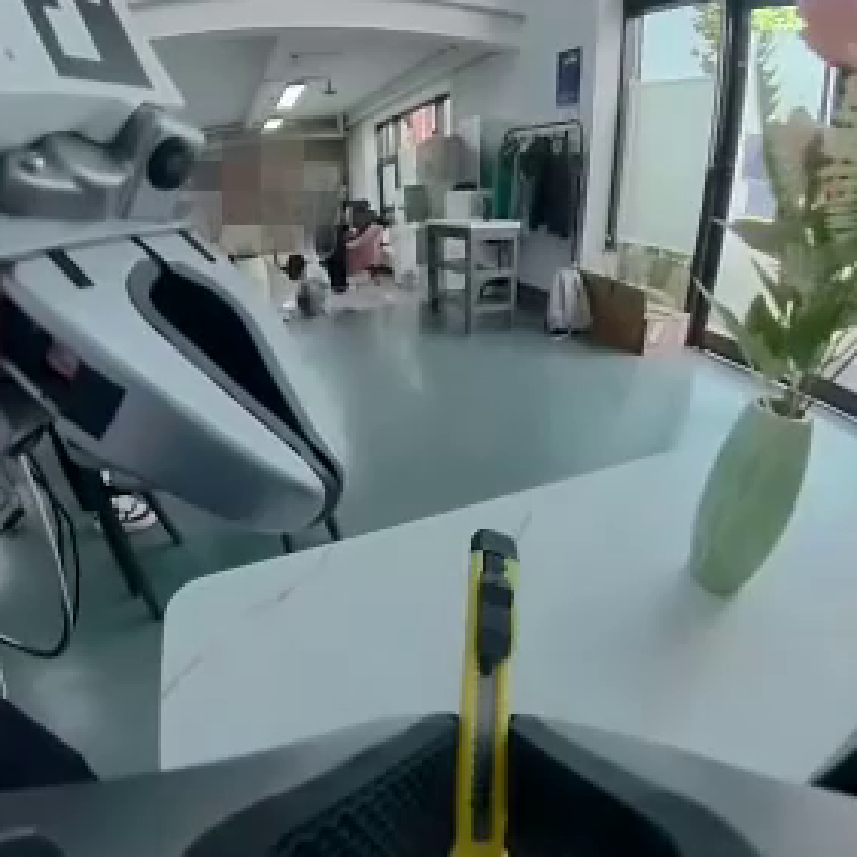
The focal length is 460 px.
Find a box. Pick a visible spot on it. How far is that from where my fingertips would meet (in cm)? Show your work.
Where the fingertips would meet: at (463, 706), depth ≈ 10.7 cm
Box: at (633, 323), depth ≈ 291.3 cm
Ahead = object depth - fingertip depth = 291.3 - 10.7 = 280.6 cm
Right of the fingertips ≈ 96.6 cm
Down from the fingertips ≈ -118.6 cm
Total distance = √(ahead² + right² + down²) = √(280.6² + 96.6² + (-118.6)²) = 319.6 cm
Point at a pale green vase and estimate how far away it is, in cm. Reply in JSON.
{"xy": [749, 502], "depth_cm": 24.1}
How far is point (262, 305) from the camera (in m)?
0.154
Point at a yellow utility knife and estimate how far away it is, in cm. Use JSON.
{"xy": [490, 554], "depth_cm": 13.6}
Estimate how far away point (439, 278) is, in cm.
354.8
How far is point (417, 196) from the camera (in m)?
4.152
